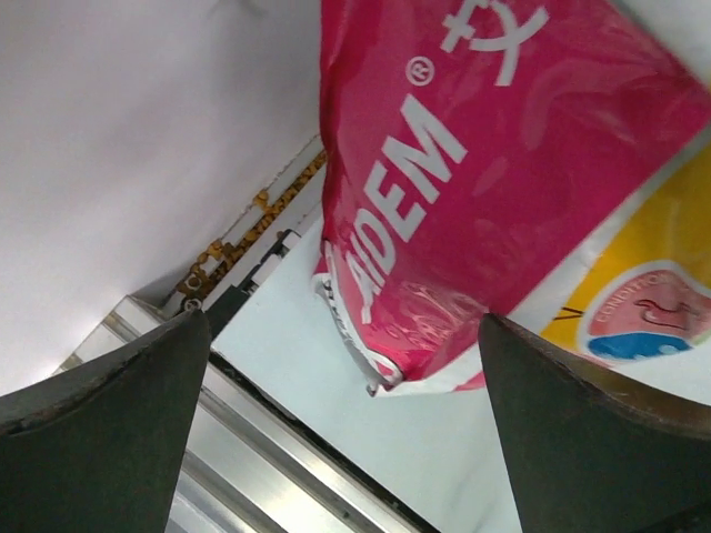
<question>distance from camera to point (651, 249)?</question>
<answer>0.125 m</answer>
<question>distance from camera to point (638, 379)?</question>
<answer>0.288 m</answer>
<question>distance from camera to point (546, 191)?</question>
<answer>0.122 m</answer>
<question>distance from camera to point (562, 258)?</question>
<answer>0.130 m</answer>
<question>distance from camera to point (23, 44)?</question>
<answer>0.120 m</answer>
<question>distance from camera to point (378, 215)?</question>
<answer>0.161 m</answer>
